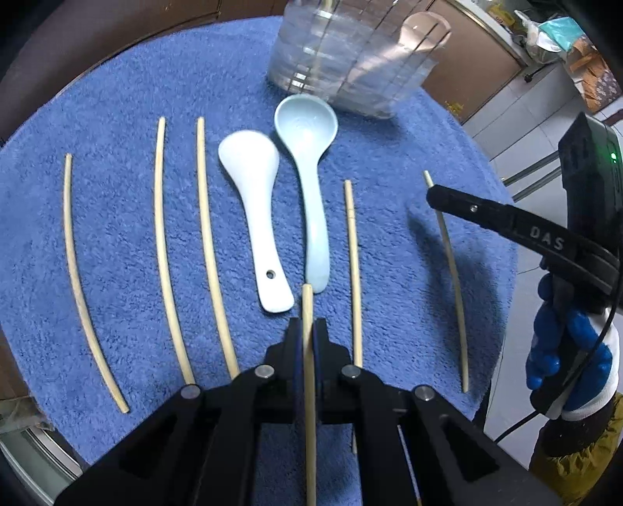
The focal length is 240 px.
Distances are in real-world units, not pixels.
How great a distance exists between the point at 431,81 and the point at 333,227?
3.503ft

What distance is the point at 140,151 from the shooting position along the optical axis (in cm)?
13.2

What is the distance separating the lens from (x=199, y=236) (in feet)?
0.435

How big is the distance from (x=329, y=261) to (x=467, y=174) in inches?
10.23

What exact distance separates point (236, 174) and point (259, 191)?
0.020 metres

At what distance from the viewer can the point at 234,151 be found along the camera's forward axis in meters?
0.139

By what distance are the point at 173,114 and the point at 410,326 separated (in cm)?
25.7

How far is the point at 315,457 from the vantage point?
112 mm

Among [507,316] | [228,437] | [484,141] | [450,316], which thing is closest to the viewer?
[228,437]

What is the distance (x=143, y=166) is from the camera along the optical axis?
0.130 meters

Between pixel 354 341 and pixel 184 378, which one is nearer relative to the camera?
pixel 184 378

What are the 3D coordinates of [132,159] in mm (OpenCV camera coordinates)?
(-129, -75, 128)

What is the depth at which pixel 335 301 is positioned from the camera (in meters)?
0.148

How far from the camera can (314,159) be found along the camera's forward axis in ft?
0.519

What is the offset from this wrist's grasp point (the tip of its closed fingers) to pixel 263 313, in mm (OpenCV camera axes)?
(-25, -5, 2)

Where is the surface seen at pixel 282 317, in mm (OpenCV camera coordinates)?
(-15, 32, 135)

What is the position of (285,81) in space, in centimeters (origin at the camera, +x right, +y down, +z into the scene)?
(-2.1, -16.0, 16.6)

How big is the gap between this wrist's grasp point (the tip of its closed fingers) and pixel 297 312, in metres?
0.011

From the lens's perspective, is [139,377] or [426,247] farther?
[426,247]

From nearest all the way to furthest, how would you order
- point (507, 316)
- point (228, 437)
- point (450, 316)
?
point (228, 437) < point (450, 316) < point (507, 316)

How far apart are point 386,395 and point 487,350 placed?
0.213 m

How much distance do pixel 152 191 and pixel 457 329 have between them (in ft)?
0.865

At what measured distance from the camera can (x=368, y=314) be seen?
15.3 centimetres

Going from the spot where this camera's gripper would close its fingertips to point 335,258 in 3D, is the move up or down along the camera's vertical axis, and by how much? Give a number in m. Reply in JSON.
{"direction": "up", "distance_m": 0.037}

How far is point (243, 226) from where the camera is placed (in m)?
0.143

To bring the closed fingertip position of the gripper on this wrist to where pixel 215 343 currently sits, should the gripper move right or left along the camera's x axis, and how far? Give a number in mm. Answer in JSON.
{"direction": "left", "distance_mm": 51}

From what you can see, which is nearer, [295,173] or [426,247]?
[295,173]
